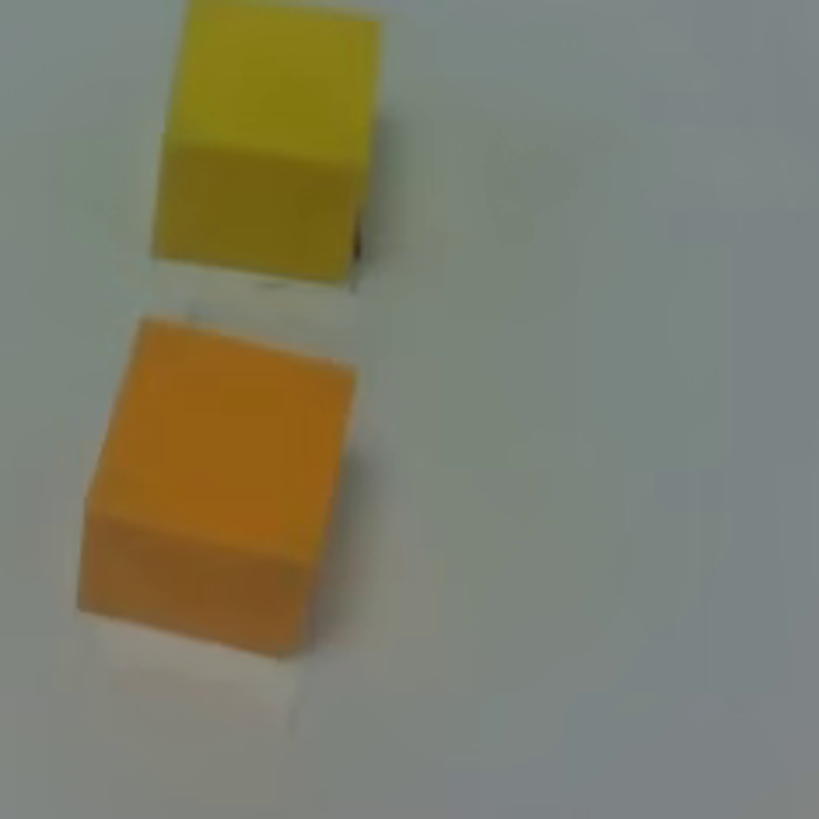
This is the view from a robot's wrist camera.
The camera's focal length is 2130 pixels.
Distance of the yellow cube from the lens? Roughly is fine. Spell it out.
forty-one centimetres
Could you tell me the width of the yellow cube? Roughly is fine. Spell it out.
four centimetres
